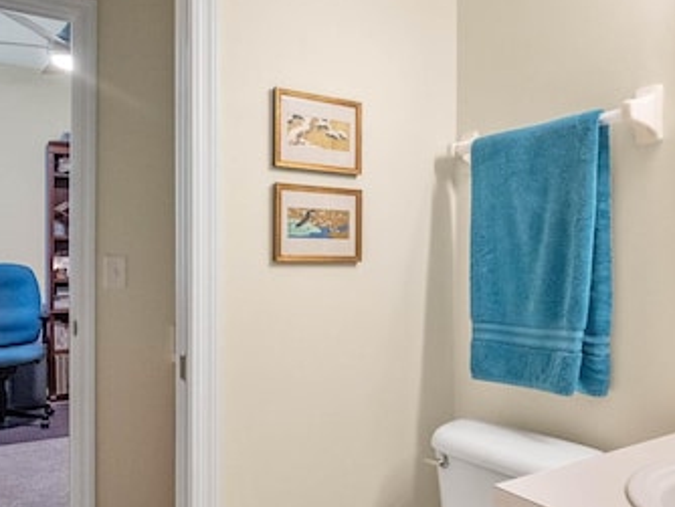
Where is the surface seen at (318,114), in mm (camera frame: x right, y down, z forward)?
(-38, -352, 1676)

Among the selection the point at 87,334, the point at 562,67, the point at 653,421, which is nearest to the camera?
the point at 653,421

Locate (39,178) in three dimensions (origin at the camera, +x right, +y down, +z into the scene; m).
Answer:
(-2.31, -0.58, 5.65)

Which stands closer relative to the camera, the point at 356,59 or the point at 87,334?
the point at 356,59

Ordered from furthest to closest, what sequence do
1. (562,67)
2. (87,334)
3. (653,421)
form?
(87,334), (562,67), (653,421)

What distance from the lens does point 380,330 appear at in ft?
5.82

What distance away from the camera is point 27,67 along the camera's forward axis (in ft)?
18.2

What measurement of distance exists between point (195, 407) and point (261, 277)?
1.10 feet

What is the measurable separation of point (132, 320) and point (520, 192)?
1.65 m

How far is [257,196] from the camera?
63.4 inches

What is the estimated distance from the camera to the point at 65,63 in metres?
4.66

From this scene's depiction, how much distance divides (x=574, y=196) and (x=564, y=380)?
16.4 inches

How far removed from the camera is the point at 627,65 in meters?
1.36

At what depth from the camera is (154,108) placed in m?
2.62

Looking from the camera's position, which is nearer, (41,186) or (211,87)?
(211,87)

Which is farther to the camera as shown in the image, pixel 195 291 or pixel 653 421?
pixel 195 291

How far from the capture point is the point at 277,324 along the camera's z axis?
1.63 m

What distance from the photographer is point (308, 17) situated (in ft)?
5.54

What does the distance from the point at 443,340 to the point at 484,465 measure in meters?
0.50

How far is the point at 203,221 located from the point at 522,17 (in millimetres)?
971

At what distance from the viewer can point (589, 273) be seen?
1.34 metres

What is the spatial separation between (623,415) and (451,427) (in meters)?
0.44

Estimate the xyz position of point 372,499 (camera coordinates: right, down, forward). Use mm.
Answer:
(103, 689, 1763)
